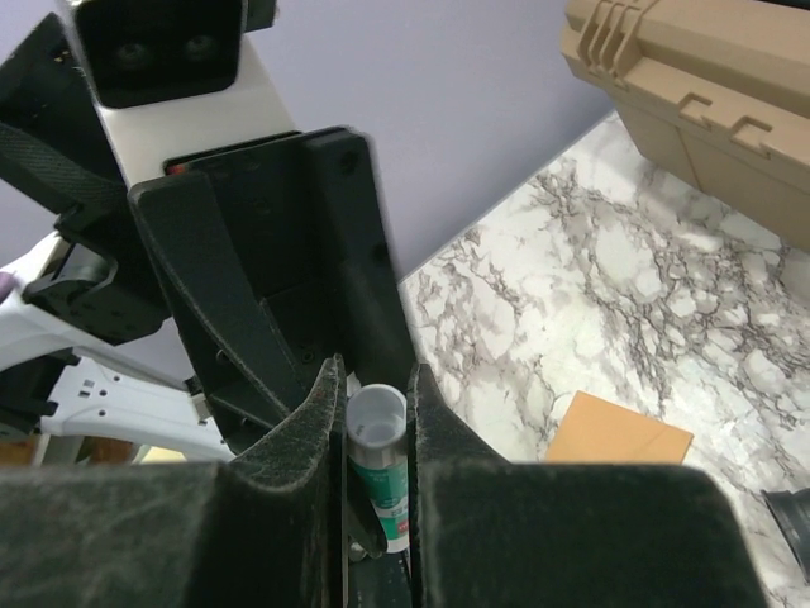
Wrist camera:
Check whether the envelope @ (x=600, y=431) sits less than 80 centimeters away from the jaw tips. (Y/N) Y
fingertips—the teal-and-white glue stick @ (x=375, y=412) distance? roughly 22 millimeters
